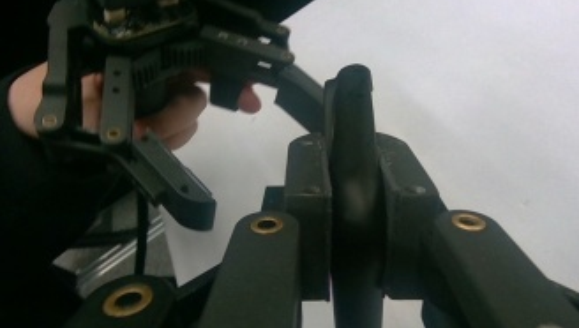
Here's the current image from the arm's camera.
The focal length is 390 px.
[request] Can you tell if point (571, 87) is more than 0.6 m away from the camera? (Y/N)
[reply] N
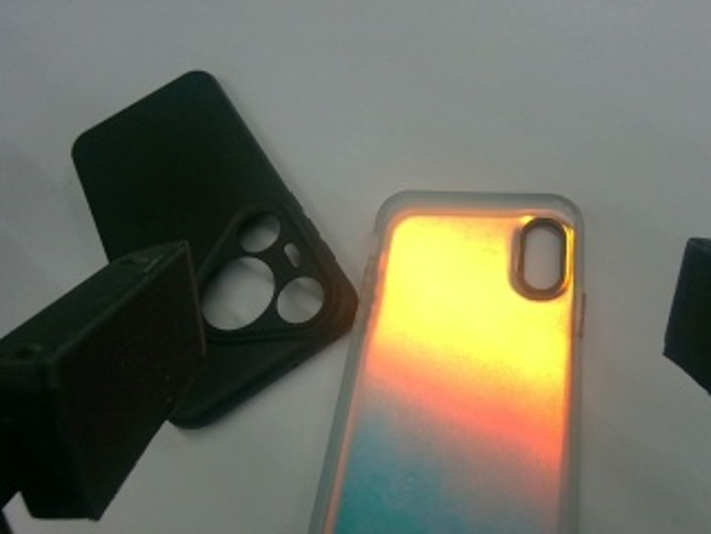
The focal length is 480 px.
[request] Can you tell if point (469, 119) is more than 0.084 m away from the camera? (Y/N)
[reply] Y
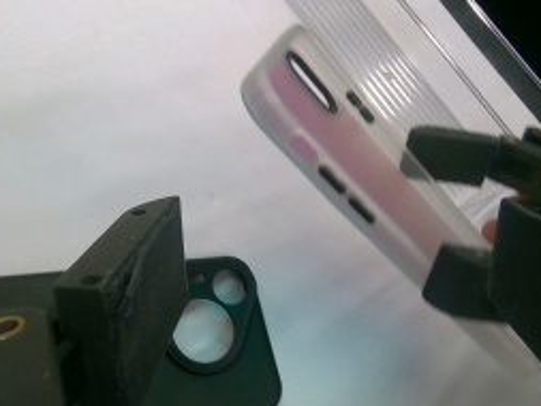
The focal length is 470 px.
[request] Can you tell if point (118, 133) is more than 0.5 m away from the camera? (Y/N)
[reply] N
